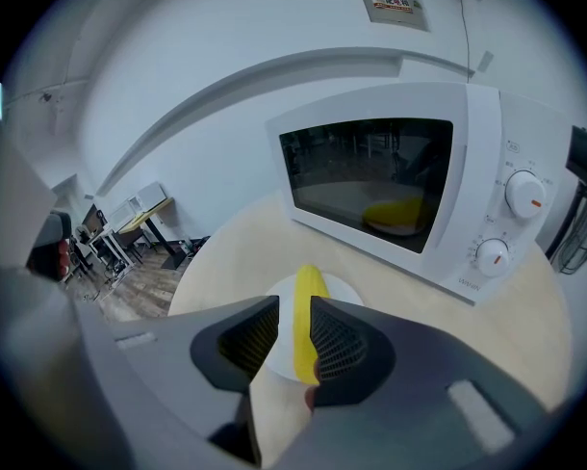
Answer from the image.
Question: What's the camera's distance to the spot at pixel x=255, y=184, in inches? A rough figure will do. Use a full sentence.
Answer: The camera sees the spot at pixel x=255, y=184 at a depth of 48 in.

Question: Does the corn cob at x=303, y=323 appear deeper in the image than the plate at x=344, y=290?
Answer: No.

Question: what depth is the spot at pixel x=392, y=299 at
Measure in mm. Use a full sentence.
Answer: The range from the camera to the spot at pixel x=392, y=299 is 179 mm.

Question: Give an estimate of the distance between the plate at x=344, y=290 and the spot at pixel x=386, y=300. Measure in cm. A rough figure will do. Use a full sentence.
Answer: The distance separating the plate at x=344, y=290 and the spot at pixel x=386, y=300 is roughly 6 cm.

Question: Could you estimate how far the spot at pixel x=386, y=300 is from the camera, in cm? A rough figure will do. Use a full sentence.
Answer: The spot at pixel x=386, y=300 lies at roughly 18 cm from the camera.

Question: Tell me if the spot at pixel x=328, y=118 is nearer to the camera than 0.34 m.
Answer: Yes.

